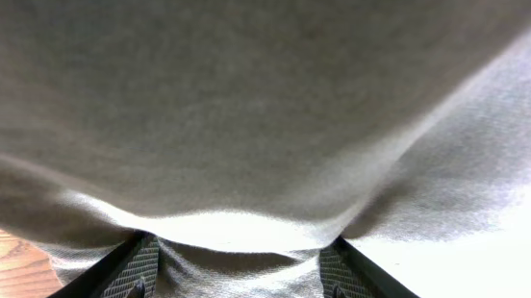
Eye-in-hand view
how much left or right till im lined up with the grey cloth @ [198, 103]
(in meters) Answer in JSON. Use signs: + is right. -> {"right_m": -0.009}
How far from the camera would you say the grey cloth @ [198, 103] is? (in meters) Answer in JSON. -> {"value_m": 0.073}
